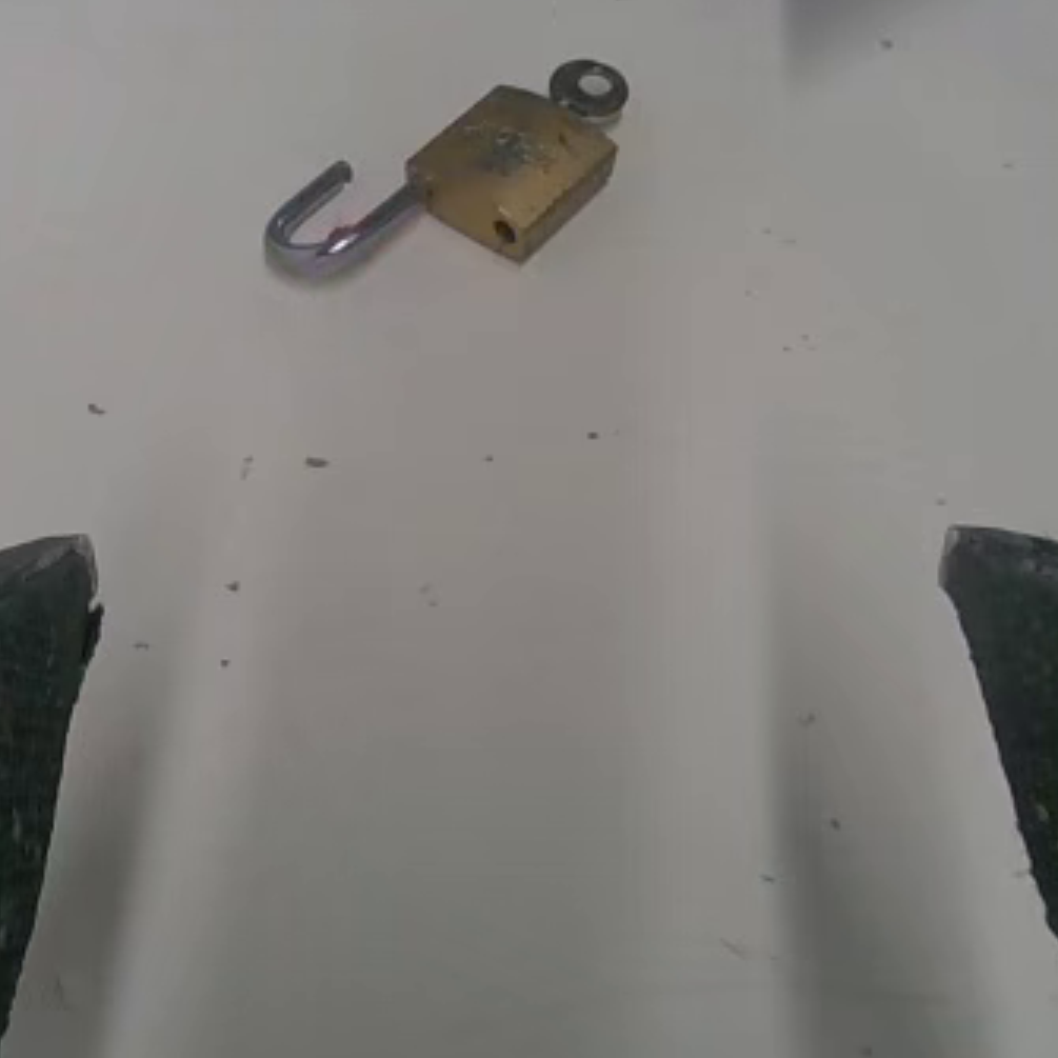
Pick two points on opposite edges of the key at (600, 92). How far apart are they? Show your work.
Physical span ≈ 1.3 cm
Edges: (554, 70), (625, 105)
Span in the image = √((625 - 554)² + (105 - 70)²) = 79 px
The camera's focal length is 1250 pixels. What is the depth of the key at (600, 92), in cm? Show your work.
Distance = focal length · physical span / span in the image = 1250 · 1.3 / 79 = 20.6 cm
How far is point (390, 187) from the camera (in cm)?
19.0
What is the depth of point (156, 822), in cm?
13.7
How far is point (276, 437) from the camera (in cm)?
16.5
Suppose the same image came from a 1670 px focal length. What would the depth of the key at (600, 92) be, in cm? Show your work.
Distance = focal length · physical span / span in the image = 1670 · 1.3 / 79 = 27.5 cm
